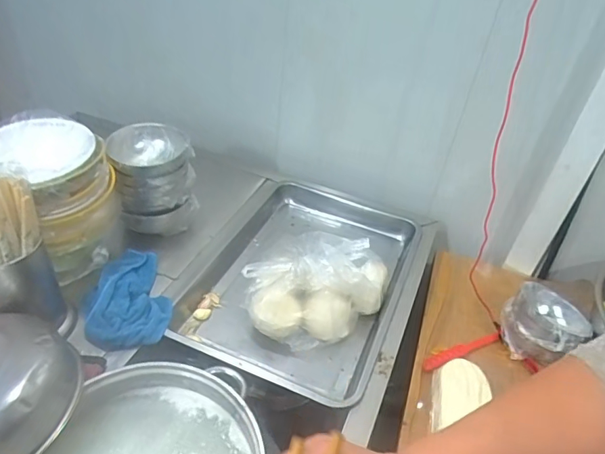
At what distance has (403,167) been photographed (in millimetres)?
1257

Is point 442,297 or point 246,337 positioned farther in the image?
point 442,297

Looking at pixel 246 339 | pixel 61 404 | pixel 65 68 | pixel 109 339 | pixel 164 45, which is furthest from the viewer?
pixel 65 68

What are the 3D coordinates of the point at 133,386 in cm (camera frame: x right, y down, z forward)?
(-22.4, 21.2, 62.2)

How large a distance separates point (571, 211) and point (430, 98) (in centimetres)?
36.8

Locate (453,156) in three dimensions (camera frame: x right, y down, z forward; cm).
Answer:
(39.7, -18.4, 123.0)

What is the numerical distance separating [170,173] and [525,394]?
0.649 m

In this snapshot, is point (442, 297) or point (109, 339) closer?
point (109, 339)

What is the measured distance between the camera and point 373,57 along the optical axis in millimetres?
925

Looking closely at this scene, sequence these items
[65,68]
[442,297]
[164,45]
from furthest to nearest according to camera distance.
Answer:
1. [65,68]
2. [164,45]
3. [442,297]

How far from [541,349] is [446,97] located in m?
0.550

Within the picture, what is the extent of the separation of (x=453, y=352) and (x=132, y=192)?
640mm

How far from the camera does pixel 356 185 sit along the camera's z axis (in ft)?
4.337

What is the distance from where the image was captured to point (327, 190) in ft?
3.706

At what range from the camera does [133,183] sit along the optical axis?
81.2 cm

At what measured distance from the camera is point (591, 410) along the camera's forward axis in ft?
1.139

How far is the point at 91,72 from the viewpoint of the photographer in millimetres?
1281

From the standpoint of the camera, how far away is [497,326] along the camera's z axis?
894 millimetres

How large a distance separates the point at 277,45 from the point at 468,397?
0.784 meters

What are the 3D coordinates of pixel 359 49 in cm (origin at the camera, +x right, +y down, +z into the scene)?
(11.1, -34.4, 91.1)

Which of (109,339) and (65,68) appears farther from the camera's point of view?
(65,68)

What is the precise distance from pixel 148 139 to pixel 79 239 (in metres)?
0.240

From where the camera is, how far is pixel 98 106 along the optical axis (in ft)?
4.435
